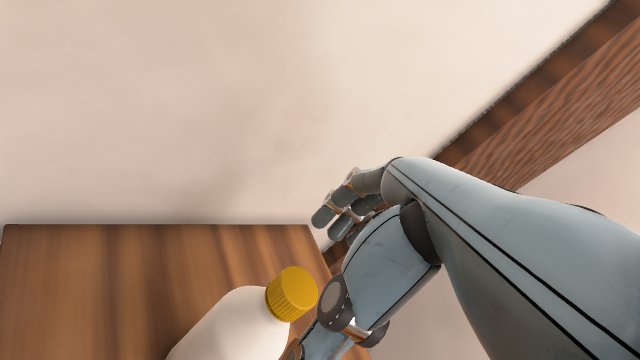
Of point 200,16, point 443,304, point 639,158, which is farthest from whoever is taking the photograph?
point 443,304

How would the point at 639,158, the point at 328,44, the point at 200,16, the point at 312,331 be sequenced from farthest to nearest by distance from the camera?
the point at 639,158, the point at 328,44, the point at 200,16, the point at 312,331

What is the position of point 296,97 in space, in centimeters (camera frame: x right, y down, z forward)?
(-2.5, -8.6, 29.8)

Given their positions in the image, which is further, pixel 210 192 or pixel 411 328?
pixel 411 328

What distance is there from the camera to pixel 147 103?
235 millimetres

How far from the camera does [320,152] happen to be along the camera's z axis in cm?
39.1

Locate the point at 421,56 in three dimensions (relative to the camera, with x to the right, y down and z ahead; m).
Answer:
(0.118, -0.144, 0.330)

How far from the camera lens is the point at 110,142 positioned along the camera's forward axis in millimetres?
248

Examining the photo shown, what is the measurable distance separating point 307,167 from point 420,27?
0.22 m

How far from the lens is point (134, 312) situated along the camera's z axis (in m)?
0.28

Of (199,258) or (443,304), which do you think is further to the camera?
(443,304)

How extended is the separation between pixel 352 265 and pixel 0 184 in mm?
305

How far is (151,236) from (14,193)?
0.13m

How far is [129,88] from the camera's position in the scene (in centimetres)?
22.0

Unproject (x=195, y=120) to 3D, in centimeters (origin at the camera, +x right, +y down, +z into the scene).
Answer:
(-11.7, -5.6, 26.7)

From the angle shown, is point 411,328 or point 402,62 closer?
point 402,62

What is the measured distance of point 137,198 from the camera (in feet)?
1.02

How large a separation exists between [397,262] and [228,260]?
0.34 m

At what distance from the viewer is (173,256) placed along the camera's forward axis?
34.4 centimetres

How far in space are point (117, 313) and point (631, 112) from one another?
1224 mm

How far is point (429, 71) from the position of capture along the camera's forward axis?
35.7 centimetres

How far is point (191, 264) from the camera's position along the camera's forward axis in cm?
35.2

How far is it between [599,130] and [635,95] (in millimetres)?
138
